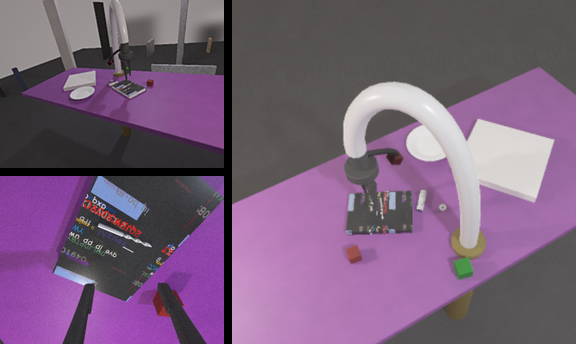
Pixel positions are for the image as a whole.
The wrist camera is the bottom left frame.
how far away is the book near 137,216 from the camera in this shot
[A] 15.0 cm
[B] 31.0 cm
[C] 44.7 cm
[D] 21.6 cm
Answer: [A]
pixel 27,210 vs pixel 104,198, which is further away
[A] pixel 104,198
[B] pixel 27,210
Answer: [B]
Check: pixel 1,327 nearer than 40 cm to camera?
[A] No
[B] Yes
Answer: [B]
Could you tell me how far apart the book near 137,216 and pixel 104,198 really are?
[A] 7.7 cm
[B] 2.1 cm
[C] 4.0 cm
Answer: [C]
